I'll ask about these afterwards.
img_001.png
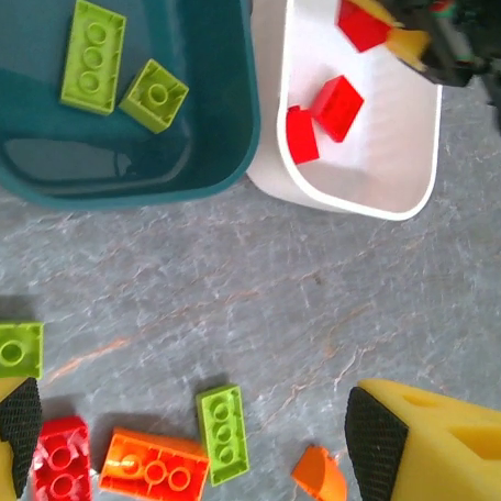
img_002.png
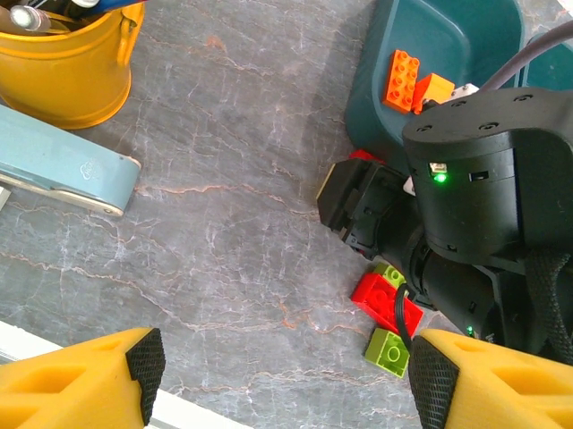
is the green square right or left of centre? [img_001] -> left
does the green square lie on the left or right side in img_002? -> right
